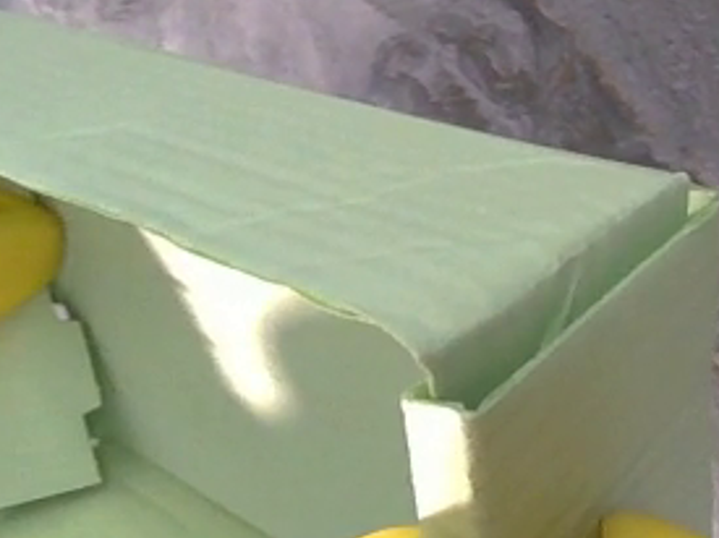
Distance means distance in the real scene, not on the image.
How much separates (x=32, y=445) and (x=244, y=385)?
5.9 centimetres

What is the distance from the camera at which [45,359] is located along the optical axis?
0.216m

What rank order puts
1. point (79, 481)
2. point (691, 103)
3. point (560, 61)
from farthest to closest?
point (560, 61), point (691, 103), point (79, 481)

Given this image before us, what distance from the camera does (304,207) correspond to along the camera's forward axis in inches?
3.76

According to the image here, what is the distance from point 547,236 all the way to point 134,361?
0.138 m

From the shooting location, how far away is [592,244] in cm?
8.6

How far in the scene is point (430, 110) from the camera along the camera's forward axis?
1.384ft

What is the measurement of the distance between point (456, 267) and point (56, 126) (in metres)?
0.060

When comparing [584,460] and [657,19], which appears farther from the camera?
[657,19]

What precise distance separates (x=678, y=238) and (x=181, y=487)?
0.148 m

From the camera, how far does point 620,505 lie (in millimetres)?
98

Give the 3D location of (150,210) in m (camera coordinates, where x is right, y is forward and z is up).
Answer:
(-0.019, 0.099, 0.006)

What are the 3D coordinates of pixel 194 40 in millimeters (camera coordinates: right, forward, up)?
(-84, 535, 118)

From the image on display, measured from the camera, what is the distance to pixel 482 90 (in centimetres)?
40.7

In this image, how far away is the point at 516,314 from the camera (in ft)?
0.263

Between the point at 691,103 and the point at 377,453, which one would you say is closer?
the point at 377,453

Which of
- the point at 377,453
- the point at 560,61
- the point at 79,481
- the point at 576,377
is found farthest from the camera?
the point at 560,61

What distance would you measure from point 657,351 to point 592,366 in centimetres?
1.4

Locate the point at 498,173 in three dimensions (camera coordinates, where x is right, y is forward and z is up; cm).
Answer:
(1.4, 9.8, 0.9)

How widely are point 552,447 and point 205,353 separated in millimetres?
115

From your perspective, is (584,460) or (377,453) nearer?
(584,460)

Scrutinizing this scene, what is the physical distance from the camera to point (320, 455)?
0.177 m

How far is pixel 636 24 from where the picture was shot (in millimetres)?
369
